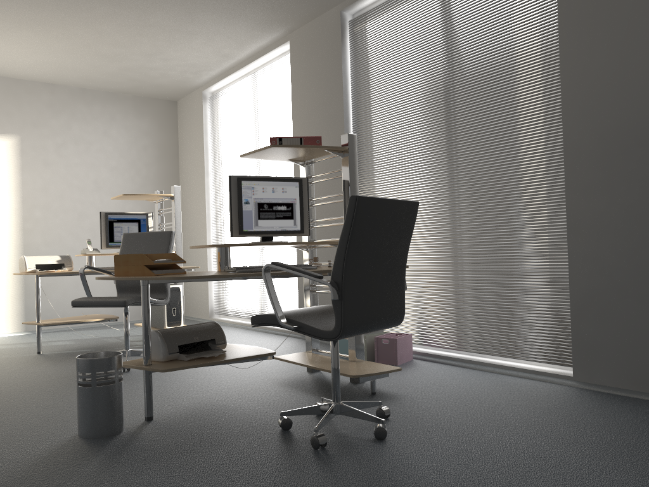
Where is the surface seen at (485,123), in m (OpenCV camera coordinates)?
(1.09, -0.81, 3.80)

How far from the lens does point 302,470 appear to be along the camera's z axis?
6.98 feet

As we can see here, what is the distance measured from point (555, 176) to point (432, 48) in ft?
4.68

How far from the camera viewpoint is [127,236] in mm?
4713

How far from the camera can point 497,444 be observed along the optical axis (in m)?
2.33

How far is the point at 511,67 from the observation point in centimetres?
364

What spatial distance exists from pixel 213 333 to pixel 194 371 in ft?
3.35

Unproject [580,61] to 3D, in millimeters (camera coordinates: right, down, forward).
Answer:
(1458, -1037, 3197)

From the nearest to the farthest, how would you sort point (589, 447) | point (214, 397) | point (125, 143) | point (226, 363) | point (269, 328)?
point (589, 447), point (226, 363), point (214, 397), point (269, 328), point (125, 143)

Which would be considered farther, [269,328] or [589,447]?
[269,328]

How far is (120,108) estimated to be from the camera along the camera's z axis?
7305 millimetres

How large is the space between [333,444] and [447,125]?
2.54m

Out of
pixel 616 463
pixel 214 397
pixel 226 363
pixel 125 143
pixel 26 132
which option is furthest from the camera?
pixel 125 143

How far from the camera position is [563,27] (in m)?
3.28

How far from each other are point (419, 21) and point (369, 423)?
304 cm

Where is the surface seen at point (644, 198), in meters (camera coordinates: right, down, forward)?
(1.67, -0.23, 2.94)

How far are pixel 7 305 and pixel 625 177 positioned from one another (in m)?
6.37

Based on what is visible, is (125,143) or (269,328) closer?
(269,328)

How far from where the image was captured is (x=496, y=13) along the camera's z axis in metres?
3.72

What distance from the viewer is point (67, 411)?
121 inches

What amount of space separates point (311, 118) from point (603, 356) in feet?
10.7

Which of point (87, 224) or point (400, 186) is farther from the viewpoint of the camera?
point (87, 224)

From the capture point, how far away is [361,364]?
11.2 ft
